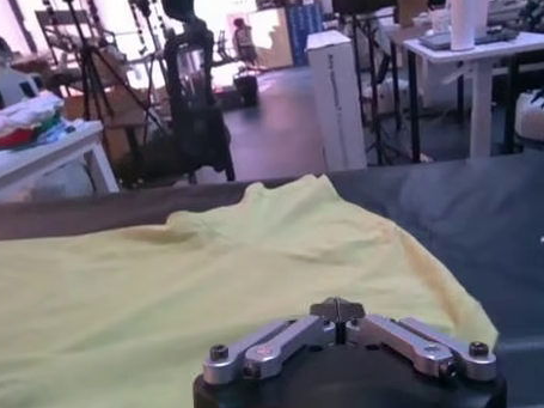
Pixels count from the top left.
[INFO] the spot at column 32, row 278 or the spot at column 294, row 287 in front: The spot at column 294, row 287.
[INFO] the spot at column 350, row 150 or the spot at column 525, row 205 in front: The spot at column 525, row 205.
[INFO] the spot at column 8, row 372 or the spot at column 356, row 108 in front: The spot at column 8, row 372.
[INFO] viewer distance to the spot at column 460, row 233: 31.4 cm.
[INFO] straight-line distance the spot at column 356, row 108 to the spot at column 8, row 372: 94.9 cm.
